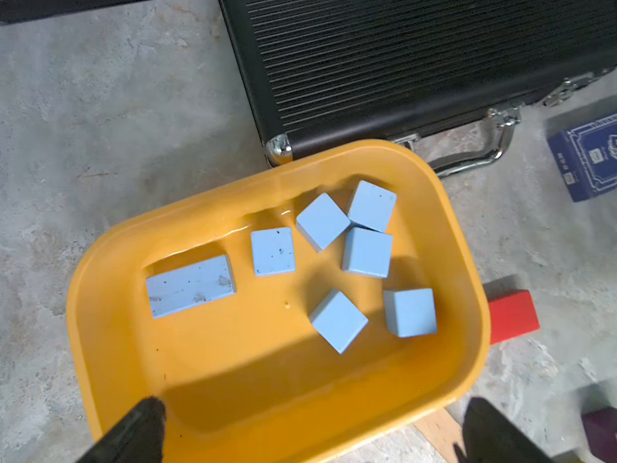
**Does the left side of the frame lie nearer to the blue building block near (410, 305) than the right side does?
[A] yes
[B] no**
[B] no

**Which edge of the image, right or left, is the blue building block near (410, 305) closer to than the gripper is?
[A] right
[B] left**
[A] right

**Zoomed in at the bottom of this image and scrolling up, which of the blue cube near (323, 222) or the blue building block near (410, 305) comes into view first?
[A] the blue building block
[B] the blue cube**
[A] the blue building block

